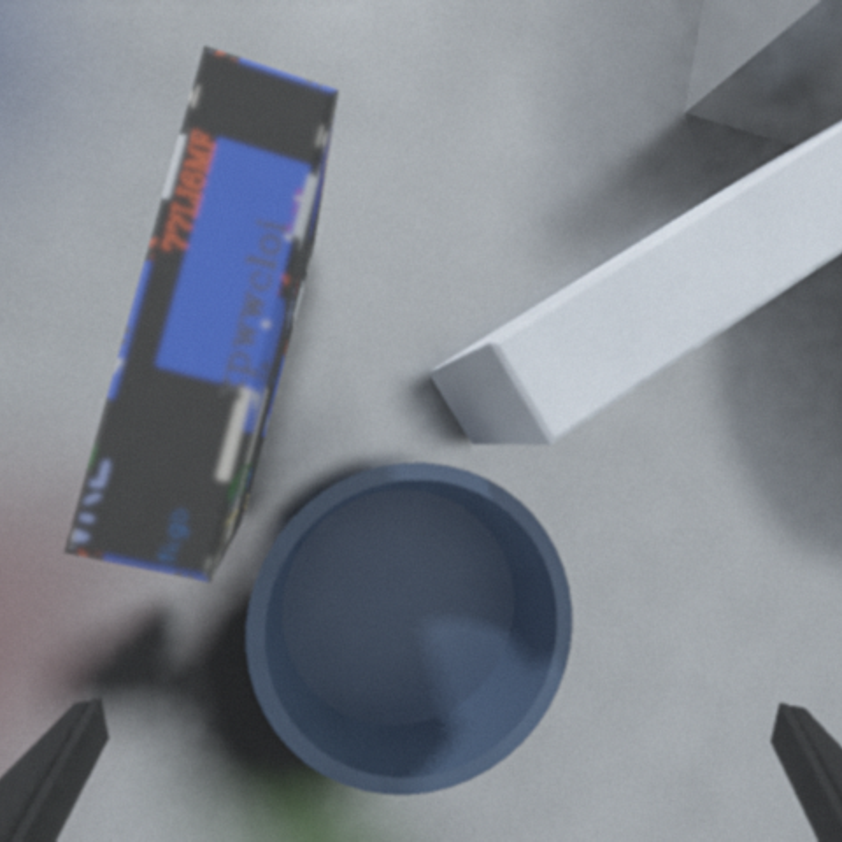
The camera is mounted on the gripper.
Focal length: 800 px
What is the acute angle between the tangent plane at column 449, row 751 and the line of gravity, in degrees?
7 degrees
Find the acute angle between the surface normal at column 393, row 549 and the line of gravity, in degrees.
0 degrees
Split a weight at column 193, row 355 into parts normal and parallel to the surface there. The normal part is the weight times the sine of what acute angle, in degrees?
90 degrees
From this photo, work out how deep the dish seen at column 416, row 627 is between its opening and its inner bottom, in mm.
18 mm
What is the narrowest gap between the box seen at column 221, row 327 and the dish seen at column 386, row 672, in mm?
6 mm
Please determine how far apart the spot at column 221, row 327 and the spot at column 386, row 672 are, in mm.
89 mm
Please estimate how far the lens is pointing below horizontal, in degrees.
80 degrees
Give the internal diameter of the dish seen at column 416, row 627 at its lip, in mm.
50 mm
